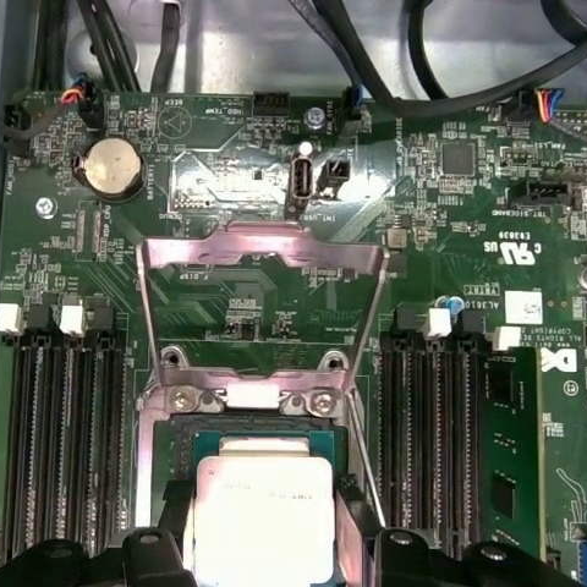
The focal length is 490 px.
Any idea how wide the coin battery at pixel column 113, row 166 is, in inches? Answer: 0.9 in
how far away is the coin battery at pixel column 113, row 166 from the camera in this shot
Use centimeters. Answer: 16.7 cm
